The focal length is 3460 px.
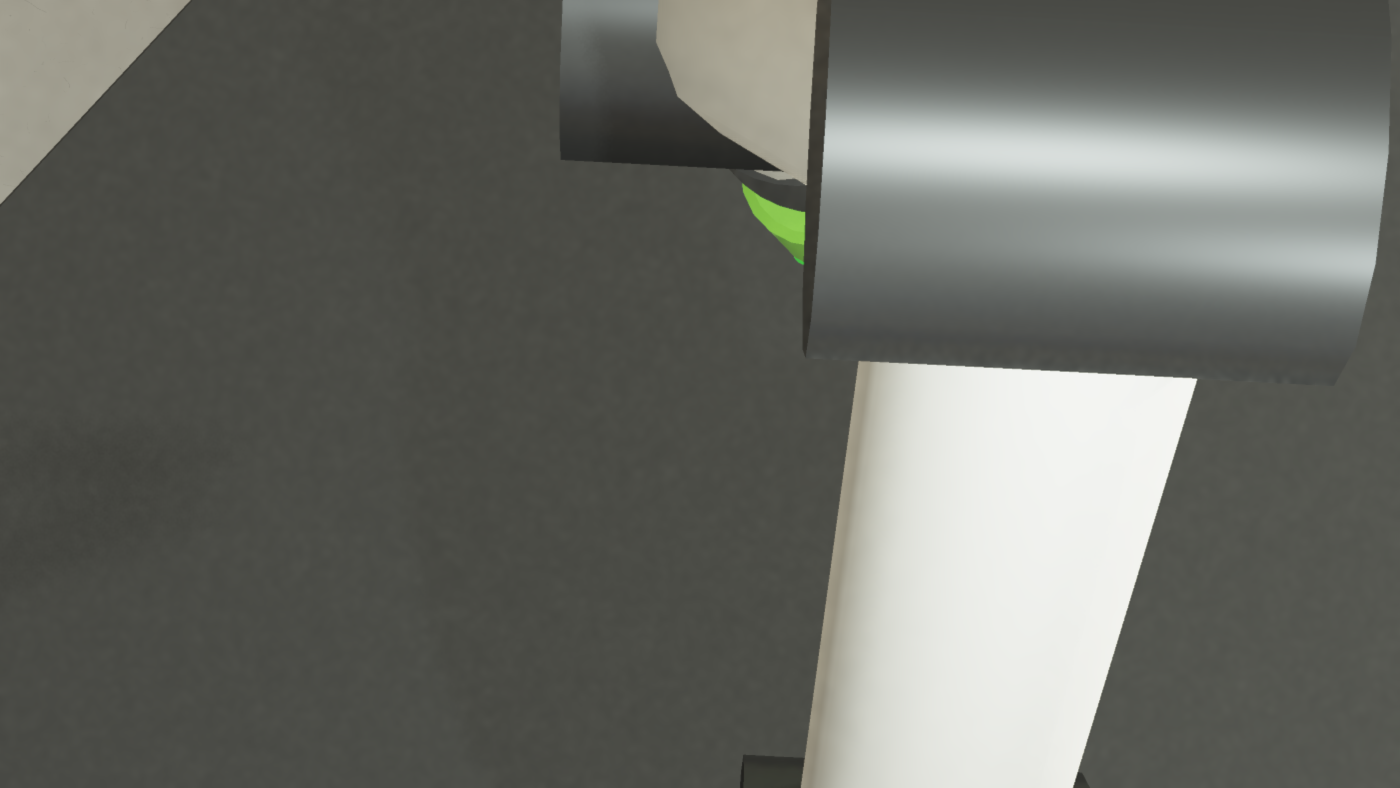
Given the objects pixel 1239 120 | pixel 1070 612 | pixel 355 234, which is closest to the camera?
pixel 1239 120

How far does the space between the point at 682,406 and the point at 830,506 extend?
7.1 cm

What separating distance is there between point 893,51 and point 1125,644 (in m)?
0.693

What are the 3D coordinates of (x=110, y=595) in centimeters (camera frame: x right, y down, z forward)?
(-21.8, 7.4, 127.5)

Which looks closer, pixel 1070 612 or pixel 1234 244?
pixel 1234 244

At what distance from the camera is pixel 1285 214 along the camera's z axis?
24.25 inches

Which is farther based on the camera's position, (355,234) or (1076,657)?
(355,234)

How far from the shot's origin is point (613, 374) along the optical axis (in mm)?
1337

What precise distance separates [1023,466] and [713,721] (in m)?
0.566

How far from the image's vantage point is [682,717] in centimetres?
125.5

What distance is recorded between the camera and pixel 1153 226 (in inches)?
24.29

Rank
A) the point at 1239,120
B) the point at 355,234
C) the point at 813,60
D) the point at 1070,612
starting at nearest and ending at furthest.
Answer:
1. the point at 1239,120
2. the point at 813,60
3. the point at 1070,612
4. the point at 355,234

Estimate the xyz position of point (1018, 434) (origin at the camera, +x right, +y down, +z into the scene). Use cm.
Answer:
(6.4, 0.8, 69.0)

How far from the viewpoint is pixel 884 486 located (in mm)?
742

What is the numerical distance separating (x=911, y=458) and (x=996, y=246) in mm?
108

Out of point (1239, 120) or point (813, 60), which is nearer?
point (1239, 120)

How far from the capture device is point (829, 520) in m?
1.303

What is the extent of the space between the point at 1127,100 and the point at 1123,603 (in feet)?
0.659

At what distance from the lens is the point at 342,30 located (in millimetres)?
1427

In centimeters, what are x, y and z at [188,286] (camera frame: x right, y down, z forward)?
(-20.0, -4.2, 135.3)

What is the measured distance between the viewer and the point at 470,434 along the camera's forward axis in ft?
4.328

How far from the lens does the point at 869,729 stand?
2.734 ft

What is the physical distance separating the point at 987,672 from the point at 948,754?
0.153 ft
